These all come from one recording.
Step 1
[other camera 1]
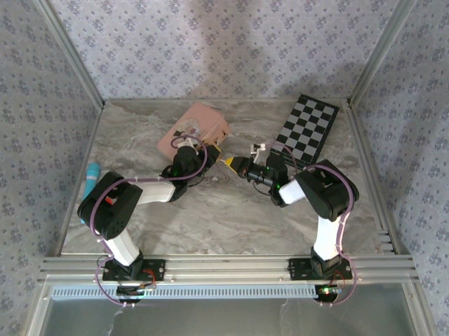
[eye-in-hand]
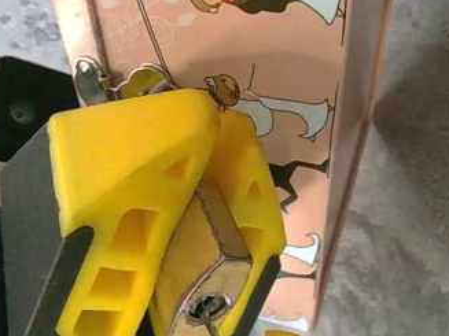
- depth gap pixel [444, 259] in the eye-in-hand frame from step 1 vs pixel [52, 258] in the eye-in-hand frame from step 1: 13.3 cm
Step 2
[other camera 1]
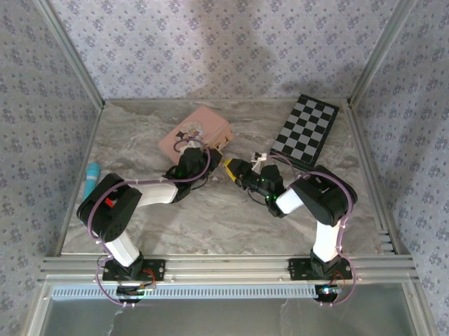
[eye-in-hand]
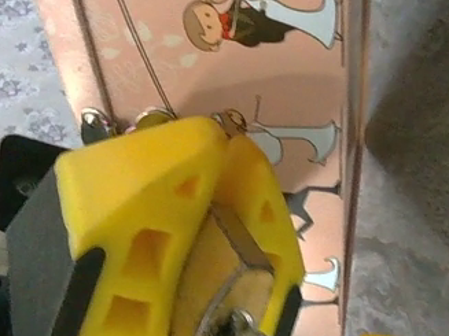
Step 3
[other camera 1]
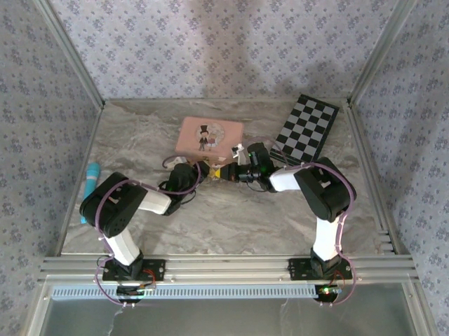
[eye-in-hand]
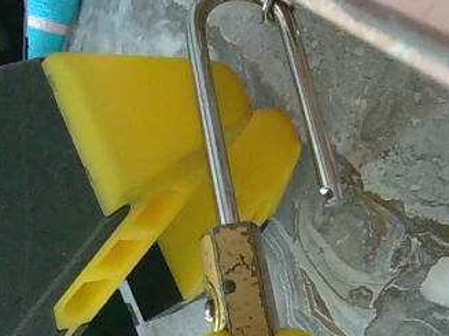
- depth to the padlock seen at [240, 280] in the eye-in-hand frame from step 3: 9.2 cm
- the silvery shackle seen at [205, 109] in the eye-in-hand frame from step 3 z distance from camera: 10.6 cm
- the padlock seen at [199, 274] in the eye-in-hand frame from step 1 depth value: 10.5 cm
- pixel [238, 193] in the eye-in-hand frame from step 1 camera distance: 12.3 cm
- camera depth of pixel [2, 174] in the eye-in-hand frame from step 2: 17.8 cm
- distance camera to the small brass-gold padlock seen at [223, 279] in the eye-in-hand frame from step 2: 10.1 cm
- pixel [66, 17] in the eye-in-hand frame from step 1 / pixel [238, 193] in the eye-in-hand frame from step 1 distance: 6.7 cm
